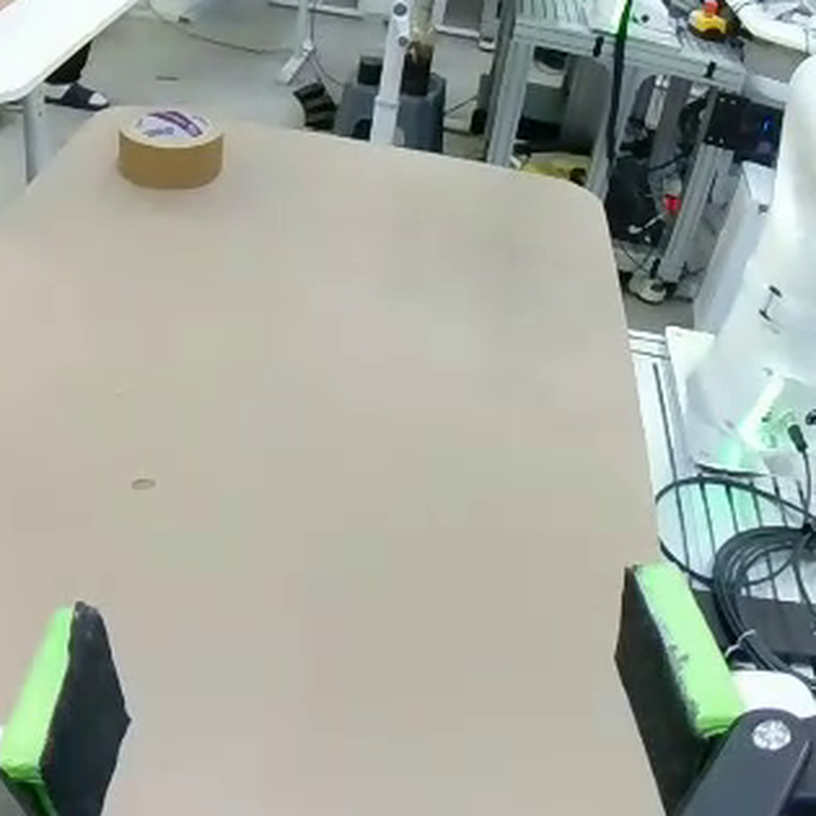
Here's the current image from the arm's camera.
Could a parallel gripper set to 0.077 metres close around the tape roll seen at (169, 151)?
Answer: No
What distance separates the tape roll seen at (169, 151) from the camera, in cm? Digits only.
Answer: 91.8
